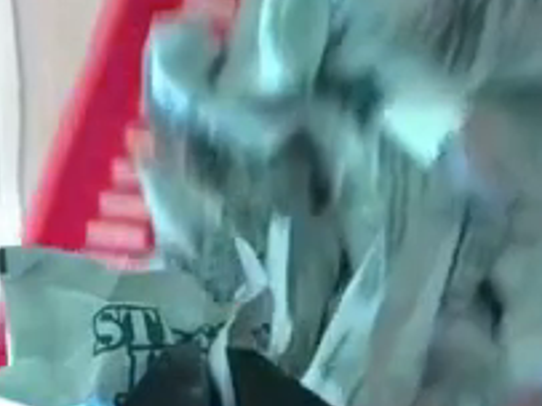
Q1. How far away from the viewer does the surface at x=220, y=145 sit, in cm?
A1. Roughly 15cm from the viewpoint.

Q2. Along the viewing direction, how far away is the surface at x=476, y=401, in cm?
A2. Roughly 14cm from the viewpoint.

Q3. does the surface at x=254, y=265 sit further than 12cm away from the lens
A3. Yes

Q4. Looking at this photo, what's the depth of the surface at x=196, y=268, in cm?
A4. Estimated at 15cm.

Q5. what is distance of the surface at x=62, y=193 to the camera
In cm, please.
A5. 16cm or so.

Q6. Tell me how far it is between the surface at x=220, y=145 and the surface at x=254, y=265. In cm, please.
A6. Somewhere around 2cm.

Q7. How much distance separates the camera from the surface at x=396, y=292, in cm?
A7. Maybe 14cm.

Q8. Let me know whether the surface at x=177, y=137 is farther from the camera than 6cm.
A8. Yes

